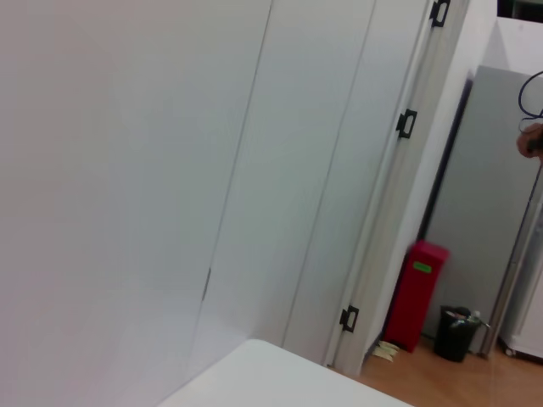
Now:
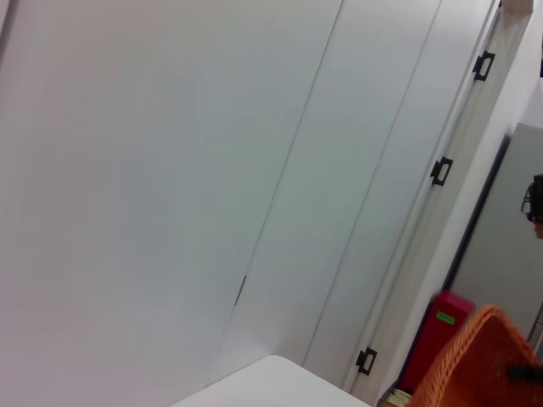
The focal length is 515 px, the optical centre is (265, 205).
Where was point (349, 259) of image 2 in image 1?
[320, 230]
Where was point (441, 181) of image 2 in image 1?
[407, 134]
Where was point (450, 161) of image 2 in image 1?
[415, 113]
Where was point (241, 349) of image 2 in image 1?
[215, 341]
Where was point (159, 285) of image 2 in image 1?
[112, 298]
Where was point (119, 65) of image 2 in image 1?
[21, 71]
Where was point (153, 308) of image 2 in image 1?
[108, 322]
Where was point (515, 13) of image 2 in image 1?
out of view
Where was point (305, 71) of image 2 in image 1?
[248, 46]
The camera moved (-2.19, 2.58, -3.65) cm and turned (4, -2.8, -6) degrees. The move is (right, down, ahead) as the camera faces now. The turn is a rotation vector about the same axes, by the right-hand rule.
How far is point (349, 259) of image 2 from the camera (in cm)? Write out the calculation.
Same point in image 1: (320, 230)
Lens distortion: small
Without the rotation = (320, 230) rotated by (-4, 2.8, 6) degrees = (341, 273)
Shift in y = 273 - 259 = 14 px
Pixels from centre = 273 - 205 = 68 px
Depth = (focal length * move down - pixels from centre * move ahead) / shift = (515 * 2.58 - 68 * (-3.65)) / 14 = (1328.7 - (-248.2)) / 14 = 1576.9 / 14 = 112.6 cm
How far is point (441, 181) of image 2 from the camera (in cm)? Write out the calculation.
Same point in image 1: (407, 134)
Lens distortion: small
Without the rotation = (407, 134) rotated by (-4, 2.8, 6) degrees = (438, 186)
Shift in y = 186 - 181 = 5 px, too small to triangulate
Depth by eye: about 247.7 cm
